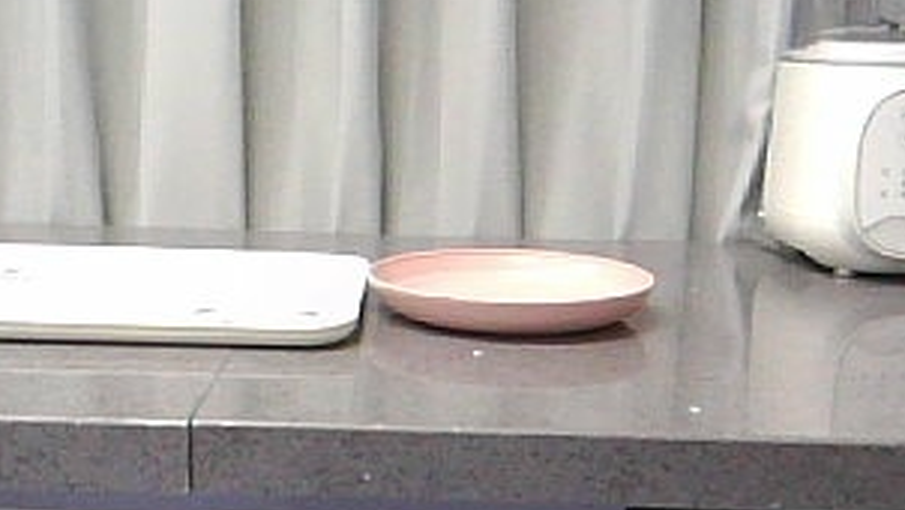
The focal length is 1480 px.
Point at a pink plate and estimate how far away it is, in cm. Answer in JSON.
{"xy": [504, 277], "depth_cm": 110.0}
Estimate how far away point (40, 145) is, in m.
1.38
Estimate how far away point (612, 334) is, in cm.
98.0
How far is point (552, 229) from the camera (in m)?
1.39
